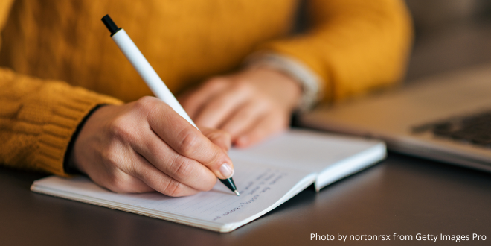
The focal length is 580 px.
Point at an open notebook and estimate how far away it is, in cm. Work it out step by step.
Position in the image: (251, 180)
Edges: (33, 189), (384, 153)
Span in the image = sqrt((384 - 33)^2 + (189 - 153)^2) = 353 px
Real span ≈ 23.5 cm
Distance = focal length * real span / span in the image = 580 * 23.5 / 353 = 38.6 cm
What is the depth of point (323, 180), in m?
0.396
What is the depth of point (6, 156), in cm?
41.6
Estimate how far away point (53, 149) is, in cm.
39.3
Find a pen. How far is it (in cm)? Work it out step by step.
Position in the image: (151, 76)
Edges: (105, 16), (239, 194)
Span in the image = sqrt((239 - 105)^2 + (194 - 16)^2) = 223 px
Real span ≈ 14.1 cm
Distance = focal length * real span / span in the image = 580 * 14.1 / 223 = 36.7 cm
